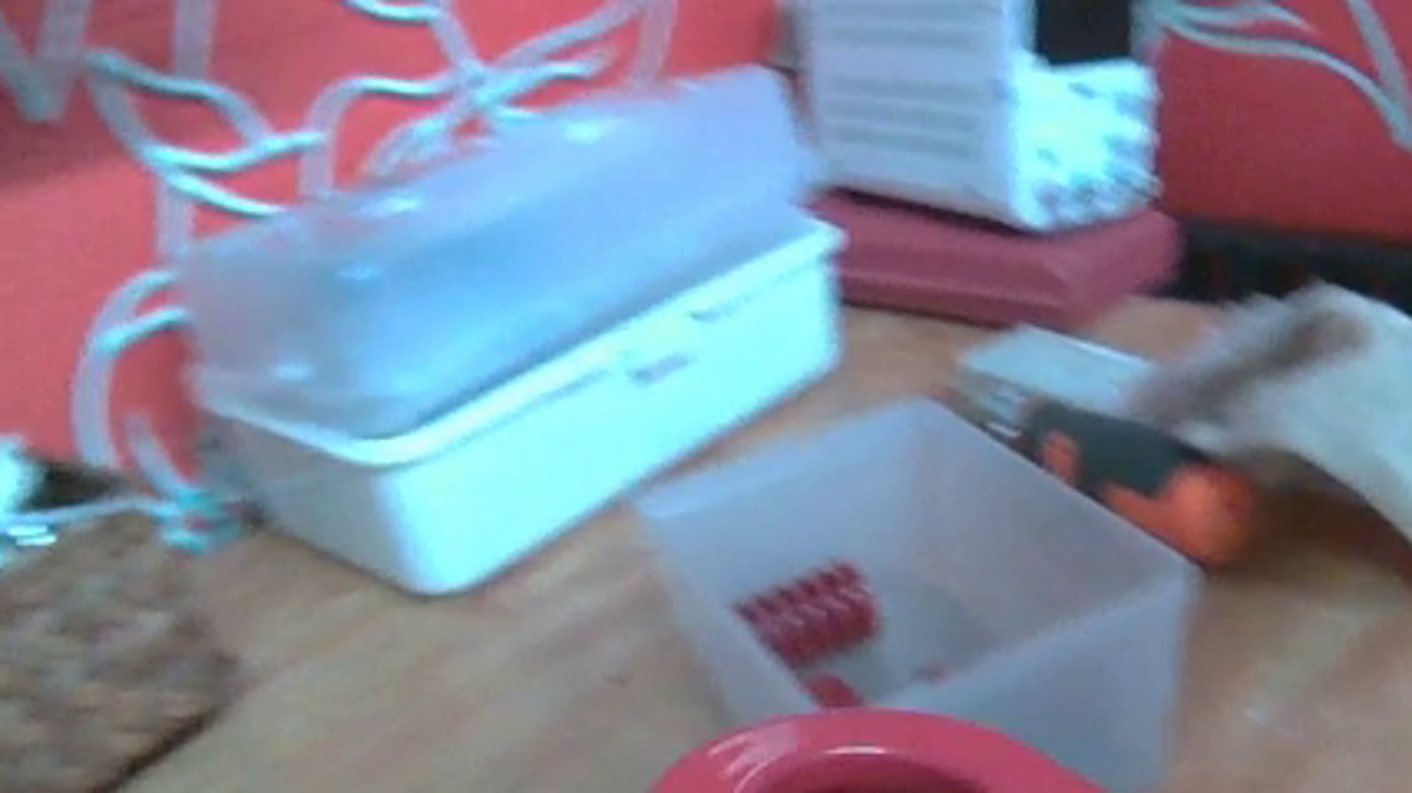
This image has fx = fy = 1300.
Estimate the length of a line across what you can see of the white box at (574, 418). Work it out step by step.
Physical span ≈ 27.3 cm
Endpoints: (259, 500), (839, 350)
Apparent span = sqrt((839 - 259)^2 + (500 - 350)^2) = 599 px
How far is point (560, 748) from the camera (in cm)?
41.2
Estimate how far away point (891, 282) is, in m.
0.700
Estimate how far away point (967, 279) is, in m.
0.669
